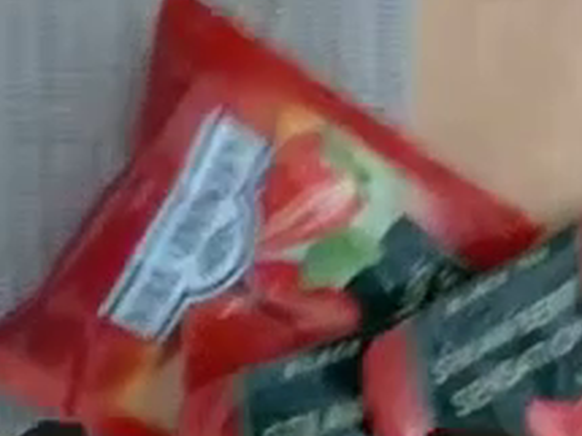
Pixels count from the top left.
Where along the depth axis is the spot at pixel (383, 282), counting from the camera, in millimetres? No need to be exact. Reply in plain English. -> About 136 millimetres from the camera.
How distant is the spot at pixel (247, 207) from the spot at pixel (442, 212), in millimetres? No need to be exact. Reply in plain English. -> roughly 34 millimetres
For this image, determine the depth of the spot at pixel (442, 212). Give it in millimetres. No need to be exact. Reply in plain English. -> Estimated at 143 millimetres.
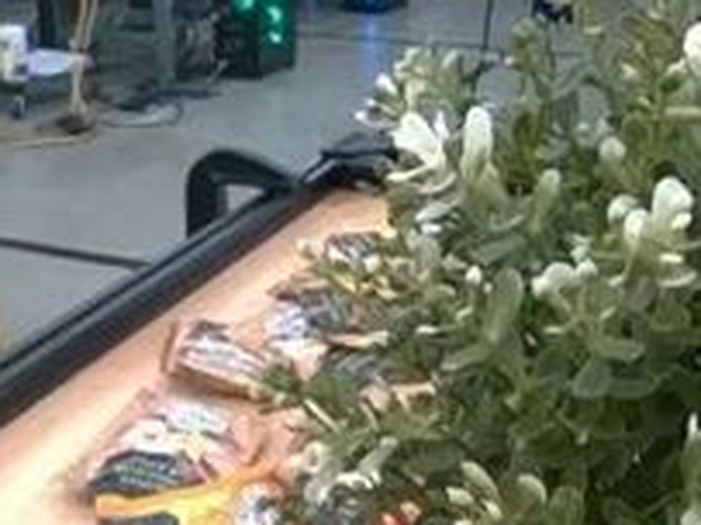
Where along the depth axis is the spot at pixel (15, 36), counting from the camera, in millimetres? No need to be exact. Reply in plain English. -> About 3978 millimetres from the camera.
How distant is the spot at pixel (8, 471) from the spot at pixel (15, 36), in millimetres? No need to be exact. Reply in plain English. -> roughly 3780 millimetres
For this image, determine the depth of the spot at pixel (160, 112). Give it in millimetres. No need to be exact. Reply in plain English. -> Estimated at 4196 millimetres.
